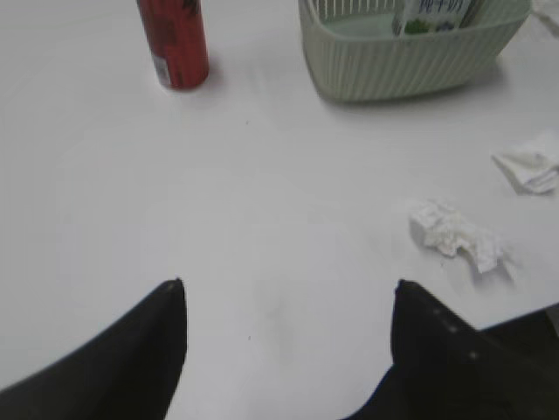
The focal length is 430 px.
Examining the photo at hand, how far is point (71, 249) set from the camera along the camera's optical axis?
37.3 cm

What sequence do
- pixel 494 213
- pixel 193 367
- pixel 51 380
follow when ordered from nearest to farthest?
pixel 51 380
pixel 193 367
pixel 494 213

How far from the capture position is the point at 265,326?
0.339m

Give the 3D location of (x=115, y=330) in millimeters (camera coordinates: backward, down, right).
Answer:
(-89, 27, -34)

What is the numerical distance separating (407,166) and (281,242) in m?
0.149

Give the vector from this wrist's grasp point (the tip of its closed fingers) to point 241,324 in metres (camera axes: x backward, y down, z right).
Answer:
(-0.220, 0.067, -0.034)

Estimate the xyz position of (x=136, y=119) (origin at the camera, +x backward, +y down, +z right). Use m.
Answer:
(-0.456, -0.083, -0.154)

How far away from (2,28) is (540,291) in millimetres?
653

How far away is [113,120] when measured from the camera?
45.5 centimetres

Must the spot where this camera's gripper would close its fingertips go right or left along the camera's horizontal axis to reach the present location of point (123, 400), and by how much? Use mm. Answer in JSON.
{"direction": "left", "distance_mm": 31}

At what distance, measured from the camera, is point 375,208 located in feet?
1.303

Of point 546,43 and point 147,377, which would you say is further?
point 546,43

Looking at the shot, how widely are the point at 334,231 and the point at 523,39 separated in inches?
13.94

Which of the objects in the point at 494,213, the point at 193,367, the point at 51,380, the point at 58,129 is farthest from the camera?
the point at 58,129

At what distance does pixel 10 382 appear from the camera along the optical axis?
0.315m

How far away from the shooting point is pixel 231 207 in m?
0.397

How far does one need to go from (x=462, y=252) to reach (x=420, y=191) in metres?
0.068

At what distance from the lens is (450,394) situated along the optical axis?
8.2cm

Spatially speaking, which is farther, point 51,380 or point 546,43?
point 546,43

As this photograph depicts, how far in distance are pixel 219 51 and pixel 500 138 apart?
327 millimetres

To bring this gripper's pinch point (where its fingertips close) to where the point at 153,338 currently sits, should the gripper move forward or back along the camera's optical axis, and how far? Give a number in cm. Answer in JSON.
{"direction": "back", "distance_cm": 2.7}

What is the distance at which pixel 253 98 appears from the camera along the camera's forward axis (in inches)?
18.62

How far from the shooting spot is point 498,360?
0.079 meters

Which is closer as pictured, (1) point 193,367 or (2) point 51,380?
(2) point 51,380

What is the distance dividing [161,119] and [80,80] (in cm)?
11.4

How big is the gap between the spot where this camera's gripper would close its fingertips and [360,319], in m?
0.239

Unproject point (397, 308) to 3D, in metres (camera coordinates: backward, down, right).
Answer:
(-0.112, 0.029, 0.030)
